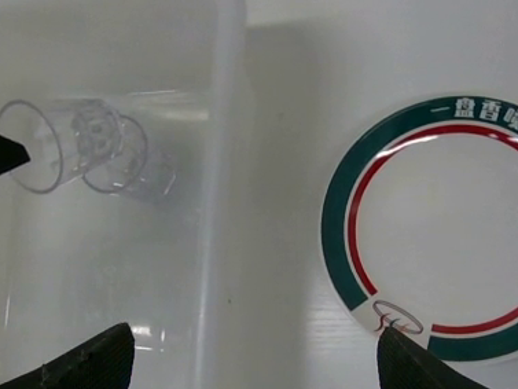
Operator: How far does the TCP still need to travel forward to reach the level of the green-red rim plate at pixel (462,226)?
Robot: Roughly 8.0 inches.
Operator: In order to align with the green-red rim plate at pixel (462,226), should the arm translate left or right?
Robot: Right.
